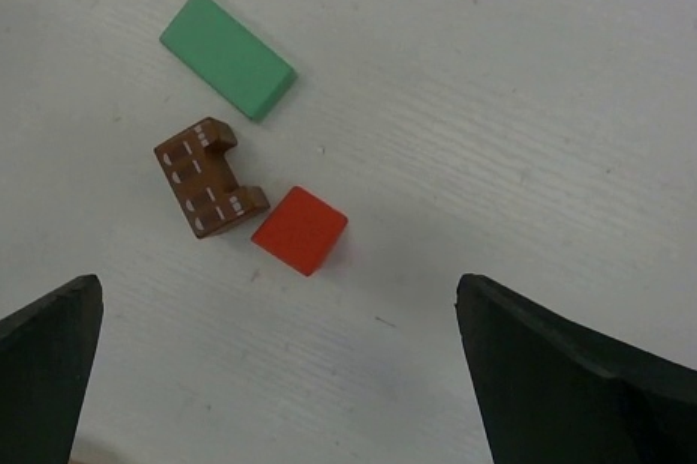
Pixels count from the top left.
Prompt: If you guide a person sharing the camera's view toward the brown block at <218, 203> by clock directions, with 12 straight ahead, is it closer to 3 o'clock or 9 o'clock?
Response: 9 o'clock

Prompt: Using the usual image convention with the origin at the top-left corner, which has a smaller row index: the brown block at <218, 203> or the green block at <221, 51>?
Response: the green block

